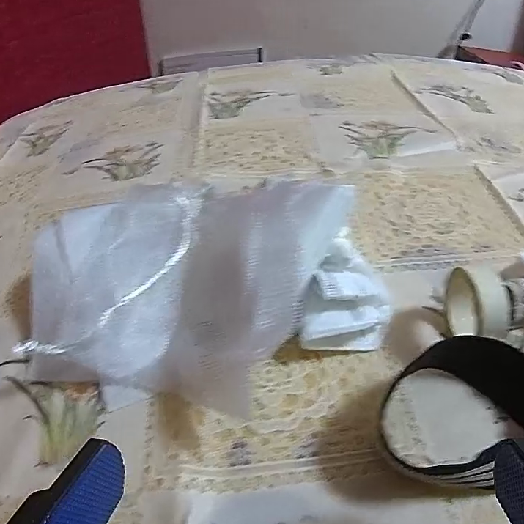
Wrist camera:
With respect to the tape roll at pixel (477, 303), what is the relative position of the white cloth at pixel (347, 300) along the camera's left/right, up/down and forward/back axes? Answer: 0.050m to the left; 0.001m up; 0.013m forward
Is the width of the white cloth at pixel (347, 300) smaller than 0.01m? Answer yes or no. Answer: no
